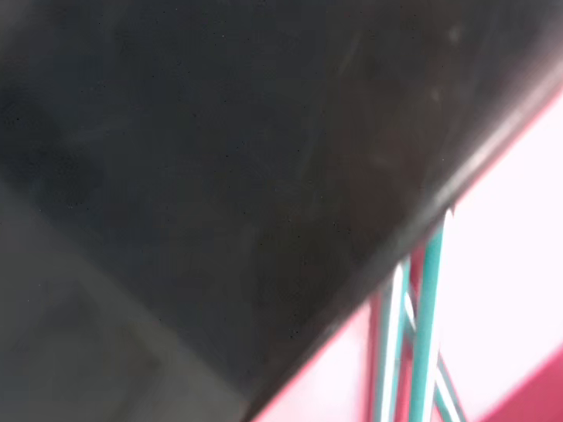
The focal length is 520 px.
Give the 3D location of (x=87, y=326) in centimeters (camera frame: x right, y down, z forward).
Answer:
(-3.2, 1.9, 9.5)

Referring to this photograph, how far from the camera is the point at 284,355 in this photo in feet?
0.29

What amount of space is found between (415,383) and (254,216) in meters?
0.08

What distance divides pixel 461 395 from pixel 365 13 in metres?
0.12

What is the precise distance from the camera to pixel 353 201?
80 mm

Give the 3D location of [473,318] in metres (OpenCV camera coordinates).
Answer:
(0.055, 0.029, 0.138)

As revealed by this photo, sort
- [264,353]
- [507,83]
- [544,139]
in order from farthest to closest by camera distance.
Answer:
1. [544,139]
2. [264,353]
3. [507,83]

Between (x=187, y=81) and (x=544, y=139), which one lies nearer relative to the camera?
(x=187, y=81)

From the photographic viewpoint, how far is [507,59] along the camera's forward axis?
0.07m

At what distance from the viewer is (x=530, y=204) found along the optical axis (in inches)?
4.97

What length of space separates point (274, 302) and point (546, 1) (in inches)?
2.32

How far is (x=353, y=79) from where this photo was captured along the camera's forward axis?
0.244ft

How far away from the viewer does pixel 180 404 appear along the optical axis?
9.7 centimetres

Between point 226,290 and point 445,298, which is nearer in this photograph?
point 226,290

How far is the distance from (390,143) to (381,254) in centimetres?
1.7

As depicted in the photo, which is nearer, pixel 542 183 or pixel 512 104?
pixel 512 104

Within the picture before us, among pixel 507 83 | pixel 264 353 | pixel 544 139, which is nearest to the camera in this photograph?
pixel 507 83

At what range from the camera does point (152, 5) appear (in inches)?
3.08

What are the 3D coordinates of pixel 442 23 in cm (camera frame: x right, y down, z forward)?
(2.2, -2.4, 7.0)

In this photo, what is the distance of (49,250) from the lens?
9.2cm

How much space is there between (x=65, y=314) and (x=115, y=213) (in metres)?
0.02

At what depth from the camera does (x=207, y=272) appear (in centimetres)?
8.8
